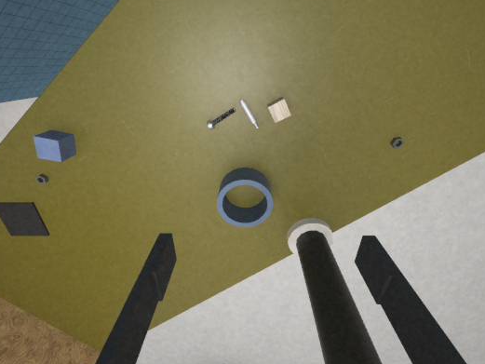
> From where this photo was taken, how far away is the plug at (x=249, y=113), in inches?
14.0 inches.
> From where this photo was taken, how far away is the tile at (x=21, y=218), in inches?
18.4 inches.
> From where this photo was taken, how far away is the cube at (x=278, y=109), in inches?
13.3 inches.
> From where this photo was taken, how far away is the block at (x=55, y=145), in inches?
14.2 inches.
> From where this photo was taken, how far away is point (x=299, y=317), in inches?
78.6 inches.
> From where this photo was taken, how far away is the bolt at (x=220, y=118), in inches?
14.2 inches.
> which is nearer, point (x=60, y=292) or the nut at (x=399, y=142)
The nut at (x=399, y=142).
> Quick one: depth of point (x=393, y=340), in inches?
83.5 inches.
